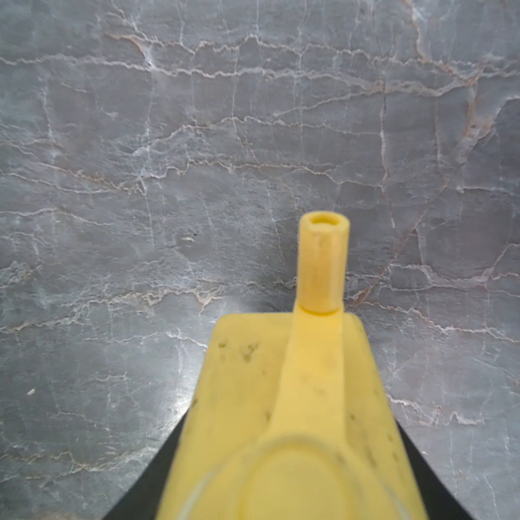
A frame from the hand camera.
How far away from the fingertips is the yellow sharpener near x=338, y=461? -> roughly 4.7 centimetres
